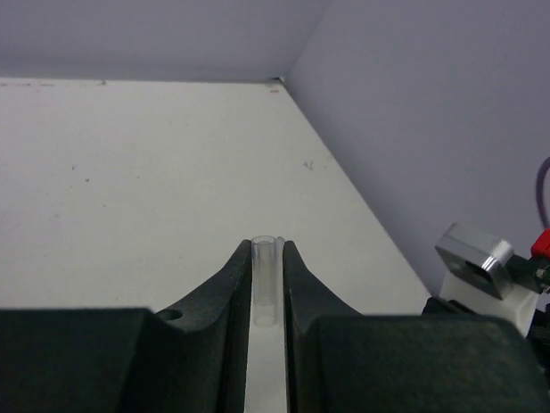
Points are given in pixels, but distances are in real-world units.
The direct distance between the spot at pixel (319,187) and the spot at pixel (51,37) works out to 535 millimetres.
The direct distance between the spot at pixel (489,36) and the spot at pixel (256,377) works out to 673 millimetres.
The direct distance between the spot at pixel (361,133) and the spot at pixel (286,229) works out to 339 millimetres.
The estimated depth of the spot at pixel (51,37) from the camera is 551 millimetres.
